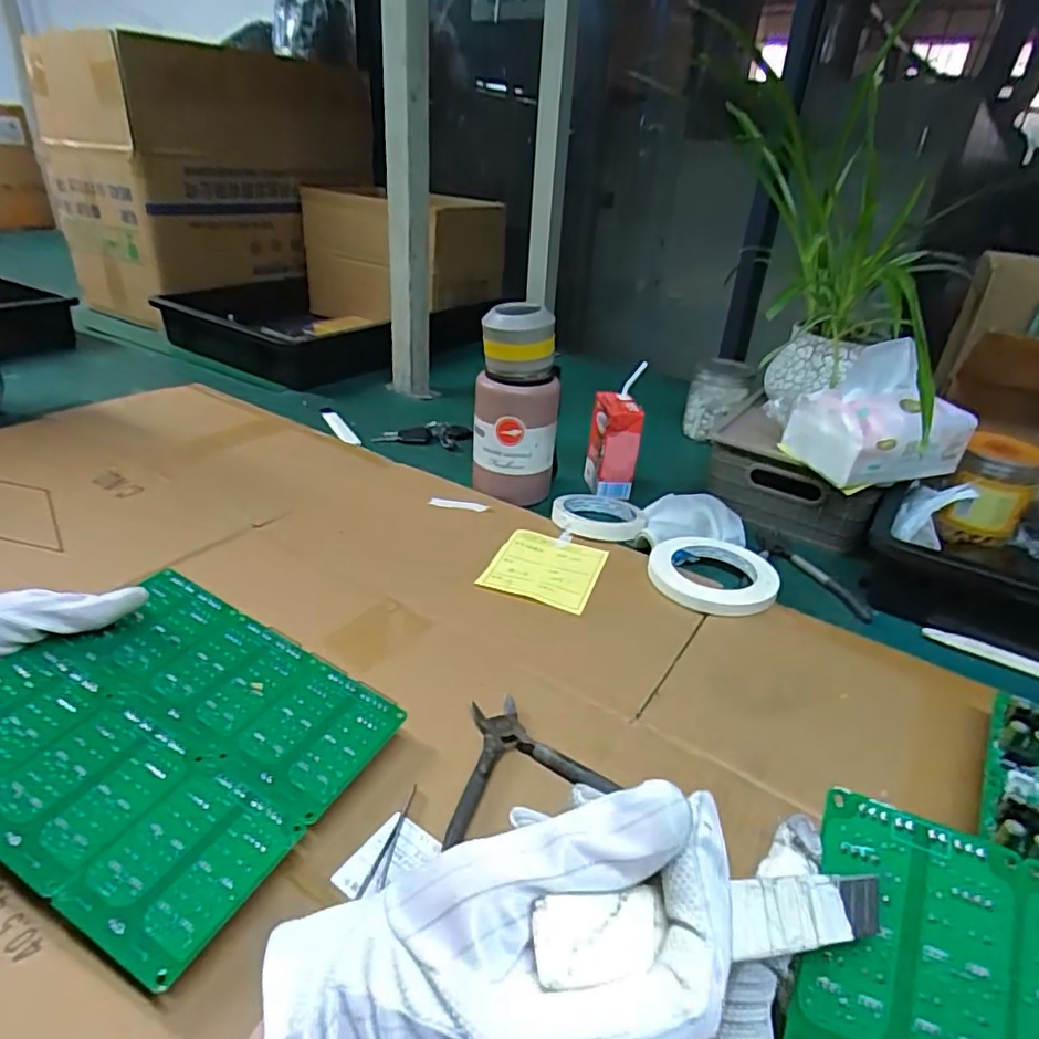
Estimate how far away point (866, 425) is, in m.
0.58
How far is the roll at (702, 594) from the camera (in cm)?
60.4
